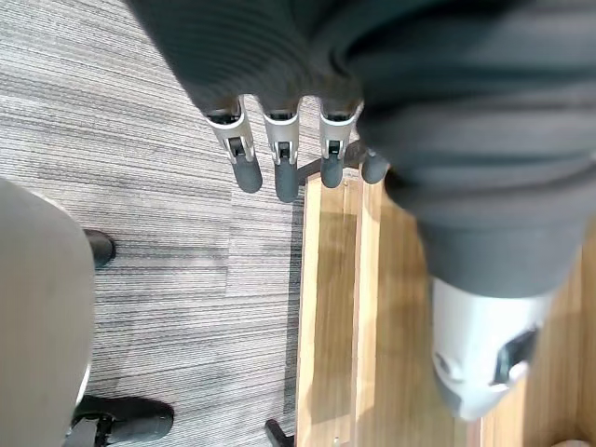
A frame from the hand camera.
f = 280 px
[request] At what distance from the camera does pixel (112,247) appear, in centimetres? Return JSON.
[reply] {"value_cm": 46.9}
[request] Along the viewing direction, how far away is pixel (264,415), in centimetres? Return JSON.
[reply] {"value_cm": 60.7}
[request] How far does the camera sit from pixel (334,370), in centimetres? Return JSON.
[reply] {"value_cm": 56.0}
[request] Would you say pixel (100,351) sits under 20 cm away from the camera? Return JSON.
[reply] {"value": false}
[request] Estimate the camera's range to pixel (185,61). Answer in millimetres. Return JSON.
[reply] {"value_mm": 69}
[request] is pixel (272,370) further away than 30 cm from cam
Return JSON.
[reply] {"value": true}
